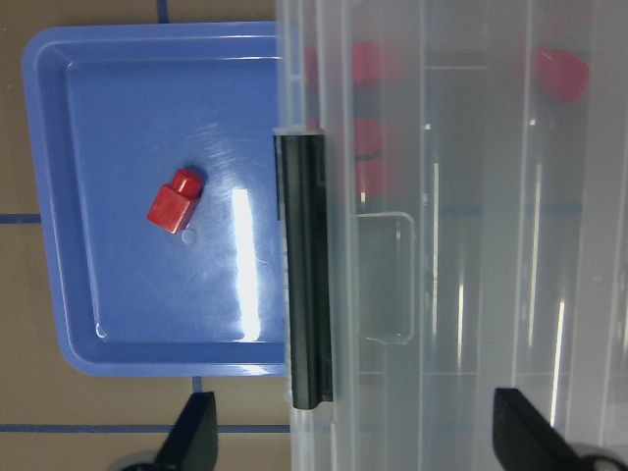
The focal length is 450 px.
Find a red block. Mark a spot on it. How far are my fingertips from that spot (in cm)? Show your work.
Where the fingertips would meet: at (351, 400), depth ≈ 16.0 cm
Red block: at (178, 198), depth ≈ 41.8 cm
Forward = object depth − fingertip depth = 41.8 − 16.0 = 25.8 cm
Right of the fingertips ≈ -13.9 cm
Down from the fingertips ≈ -9.3 cm
Straight-line distance = √(forward² + right² + down²) = √(25.8² + (-13.9)² + (-9.3)²) = 30.7 cm
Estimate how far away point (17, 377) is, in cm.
49.0
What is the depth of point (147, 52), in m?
0.41
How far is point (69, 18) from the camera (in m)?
0.42
